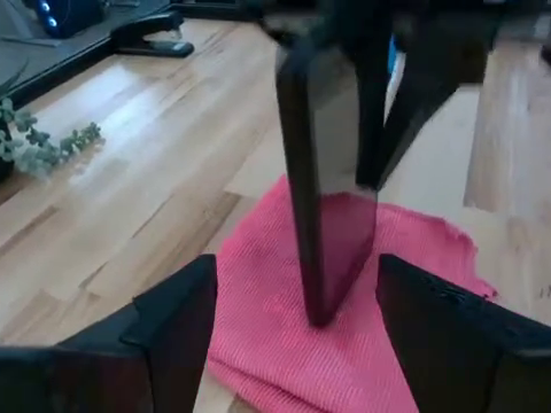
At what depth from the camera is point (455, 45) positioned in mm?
170

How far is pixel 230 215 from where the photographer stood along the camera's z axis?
0.289 m

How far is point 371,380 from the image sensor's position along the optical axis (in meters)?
0.190

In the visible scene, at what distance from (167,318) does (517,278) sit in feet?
0.791

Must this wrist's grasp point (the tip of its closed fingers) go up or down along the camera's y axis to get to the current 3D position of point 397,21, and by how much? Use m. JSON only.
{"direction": "up", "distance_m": 0.108}

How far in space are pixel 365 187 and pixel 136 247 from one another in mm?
171

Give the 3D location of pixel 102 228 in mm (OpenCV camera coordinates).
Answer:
(-135, 17, 285)

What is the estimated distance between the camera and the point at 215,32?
0.589 meters

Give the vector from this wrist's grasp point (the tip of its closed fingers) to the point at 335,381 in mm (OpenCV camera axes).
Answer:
(23, 69, 79)

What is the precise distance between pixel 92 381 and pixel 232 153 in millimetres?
316

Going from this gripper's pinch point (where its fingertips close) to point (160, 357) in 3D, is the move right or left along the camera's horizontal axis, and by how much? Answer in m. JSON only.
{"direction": "left", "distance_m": 0.027}

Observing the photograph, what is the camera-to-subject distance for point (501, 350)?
59 mm

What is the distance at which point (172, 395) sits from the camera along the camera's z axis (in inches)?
2.74

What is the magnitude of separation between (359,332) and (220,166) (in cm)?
19.2

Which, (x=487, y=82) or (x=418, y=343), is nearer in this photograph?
(x=418, y=343)

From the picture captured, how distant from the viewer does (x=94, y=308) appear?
0.233m

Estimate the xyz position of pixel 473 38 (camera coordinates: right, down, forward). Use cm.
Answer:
(8.8, -7.5, 16.7)

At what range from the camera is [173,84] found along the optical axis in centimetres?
46.8

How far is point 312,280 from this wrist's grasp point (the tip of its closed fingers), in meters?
0.071

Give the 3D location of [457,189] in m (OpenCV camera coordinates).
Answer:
(0.144, -0.013, 0.297)

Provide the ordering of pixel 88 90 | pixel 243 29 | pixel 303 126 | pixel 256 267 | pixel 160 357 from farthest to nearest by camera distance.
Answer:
pixel 243 29 → pixel 88 90 → pixel 256 267 → pixel 303 126 → pixel 160 357

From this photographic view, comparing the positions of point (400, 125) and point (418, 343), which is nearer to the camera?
point (418, 343)

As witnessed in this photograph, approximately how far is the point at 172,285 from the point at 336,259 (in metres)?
0.120

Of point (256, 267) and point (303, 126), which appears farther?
point (256, 267)

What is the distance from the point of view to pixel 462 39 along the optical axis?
0.553 ft

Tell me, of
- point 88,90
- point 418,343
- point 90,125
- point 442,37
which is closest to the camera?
point 418,343

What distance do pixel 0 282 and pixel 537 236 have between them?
0.373m
